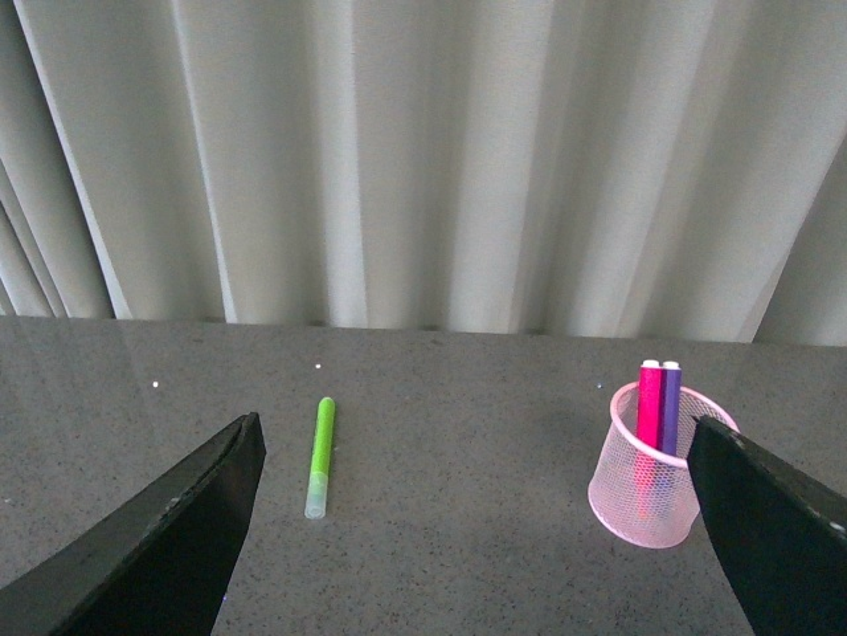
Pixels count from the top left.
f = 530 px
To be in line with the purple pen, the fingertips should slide 17 centimetres to the right.
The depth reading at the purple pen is 38 centimetres.
